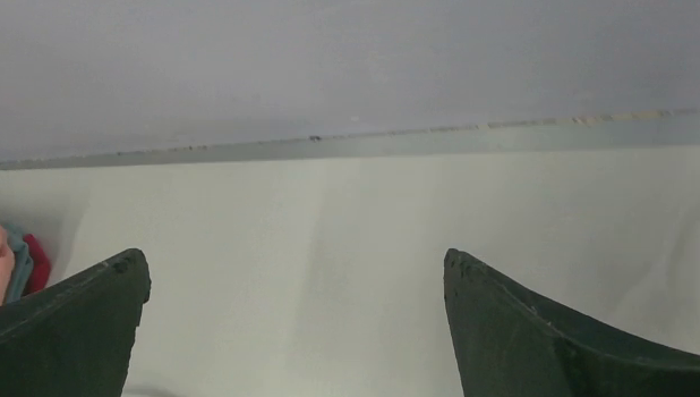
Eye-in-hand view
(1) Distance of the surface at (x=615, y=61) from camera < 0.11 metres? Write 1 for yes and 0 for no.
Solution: 0
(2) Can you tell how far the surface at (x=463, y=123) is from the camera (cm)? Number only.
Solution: 24.8
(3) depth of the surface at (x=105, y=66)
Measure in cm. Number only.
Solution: 26.7
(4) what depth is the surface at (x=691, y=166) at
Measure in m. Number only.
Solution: 0.193
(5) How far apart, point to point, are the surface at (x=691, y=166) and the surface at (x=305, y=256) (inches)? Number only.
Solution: 7.0
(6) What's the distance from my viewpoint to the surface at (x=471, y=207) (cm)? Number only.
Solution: 23.1
